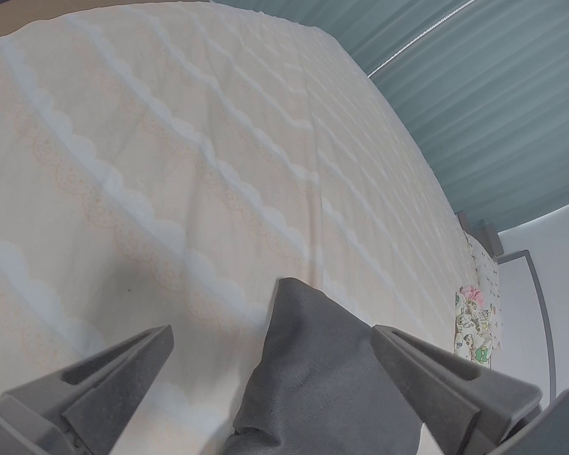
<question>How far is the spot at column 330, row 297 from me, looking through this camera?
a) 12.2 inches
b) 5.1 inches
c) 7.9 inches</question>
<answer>c</answer>
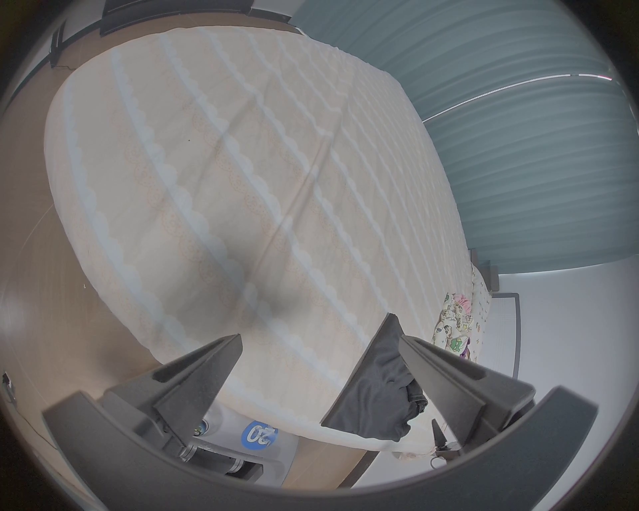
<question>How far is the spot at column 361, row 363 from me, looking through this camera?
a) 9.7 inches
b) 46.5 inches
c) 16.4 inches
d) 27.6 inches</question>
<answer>a</answer>
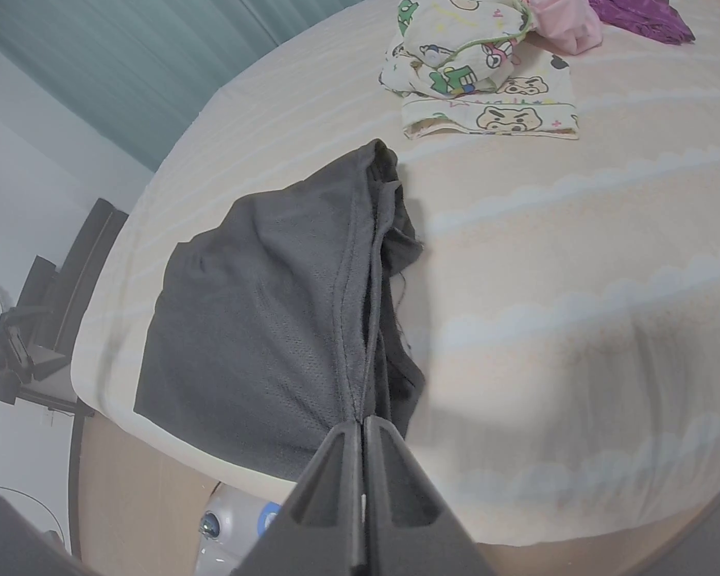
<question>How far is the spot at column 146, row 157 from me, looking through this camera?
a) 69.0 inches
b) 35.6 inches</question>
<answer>a</answer>
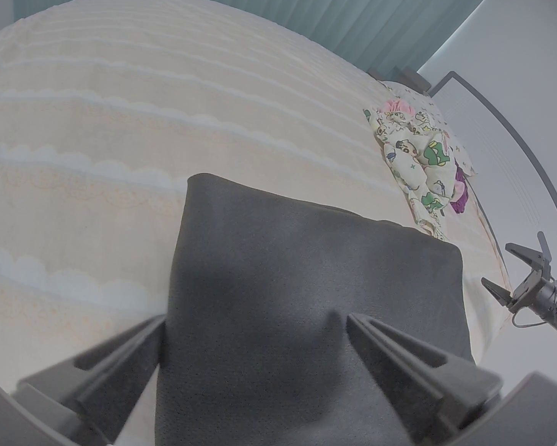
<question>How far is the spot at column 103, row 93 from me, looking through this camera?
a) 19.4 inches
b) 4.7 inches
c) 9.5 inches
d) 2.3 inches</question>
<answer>b</answer>
